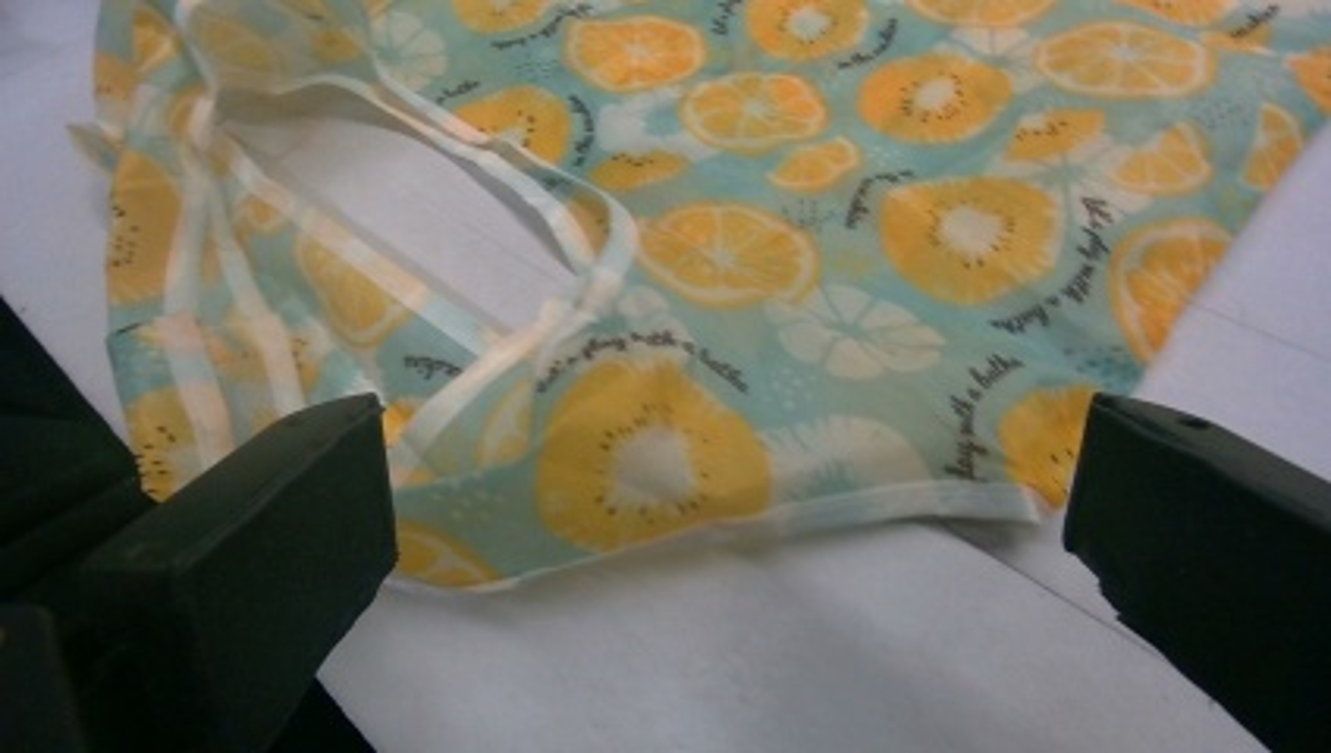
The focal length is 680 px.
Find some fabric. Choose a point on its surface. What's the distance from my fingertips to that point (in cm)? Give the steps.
Where the fingertips would meet: pixel (717, 428), depth ~ 11.2 cm
Fabric: pixel (893, 205), depth ~ 19.4 cm
Ahead = object depth - fingertip depth = 19.4 - 11.2 = 8.2 cm
Right of the fingertips ~ 5.7 cm
Down from the fingertips ~ -5.8 cm
Distance = sqrt(ahead**2 + right**2 + down**2) = sqrt(8.2**2 + 5.7**2 + (-5.8)**2) = 11.5 cm
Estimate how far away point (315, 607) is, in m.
0.07
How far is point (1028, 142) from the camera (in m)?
0.20
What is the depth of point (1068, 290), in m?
0.17
